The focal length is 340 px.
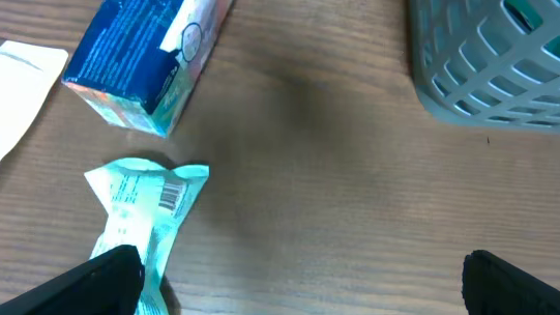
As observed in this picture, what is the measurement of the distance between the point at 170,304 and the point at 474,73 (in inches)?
10.20

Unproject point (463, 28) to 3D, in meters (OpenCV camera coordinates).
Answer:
(0.112, -0.079, 0.195)

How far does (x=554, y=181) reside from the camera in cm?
28.9

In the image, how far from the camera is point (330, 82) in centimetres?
29.6

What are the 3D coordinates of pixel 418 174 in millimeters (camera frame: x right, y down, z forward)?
(119, 15, 281)

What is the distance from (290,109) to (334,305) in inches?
6.27

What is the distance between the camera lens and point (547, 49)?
0.518 feet

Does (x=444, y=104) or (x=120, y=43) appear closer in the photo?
(x=120, y=43)

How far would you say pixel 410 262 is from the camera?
0.865 ft

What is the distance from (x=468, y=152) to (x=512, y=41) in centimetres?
14.5

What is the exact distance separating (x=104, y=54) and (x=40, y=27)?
13.3cm

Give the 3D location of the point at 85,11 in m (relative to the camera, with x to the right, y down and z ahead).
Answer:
(-0.167, -0.125, 0.295)

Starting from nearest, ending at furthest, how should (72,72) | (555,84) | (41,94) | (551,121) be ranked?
(555,84)
(72,72)
(551,121)
(41,94)

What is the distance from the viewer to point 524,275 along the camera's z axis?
2.83 inches

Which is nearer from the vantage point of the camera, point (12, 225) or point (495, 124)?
point (12, 225)

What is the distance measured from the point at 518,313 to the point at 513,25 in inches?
5.90

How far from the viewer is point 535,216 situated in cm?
28.0

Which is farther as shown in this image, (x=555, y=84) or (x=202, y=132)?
(x=202, y=132)

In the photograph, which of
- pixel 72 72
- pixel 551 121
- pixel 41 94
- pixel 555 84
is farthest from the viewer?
pixel 41 94

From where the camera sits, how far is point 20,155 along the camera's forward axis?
26.3 centimetres

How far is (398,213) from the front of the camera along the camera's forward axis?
27.2 cm

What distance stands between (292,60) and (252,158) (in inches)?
3.78

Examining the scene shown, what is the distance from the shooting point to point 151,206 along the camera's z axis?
0.221m
